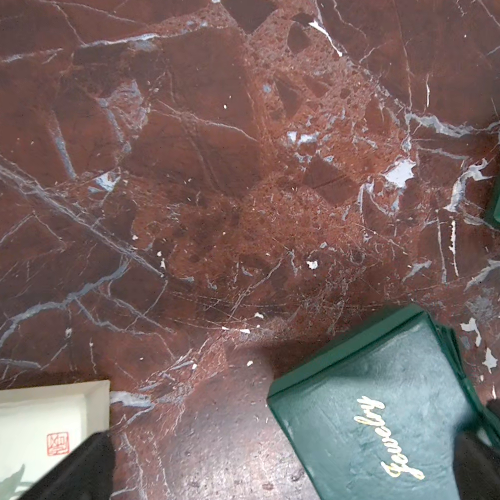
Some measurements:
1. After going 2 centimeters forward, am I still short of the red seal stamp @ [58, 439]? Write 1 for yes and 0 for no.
1
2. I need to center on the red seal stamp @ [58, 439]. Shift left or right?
I'd say left.
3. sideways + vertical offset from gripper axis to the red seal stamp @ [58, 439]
It's 9.6 centimeters to the left and 3.8 centimeters down in the gripper's frame.
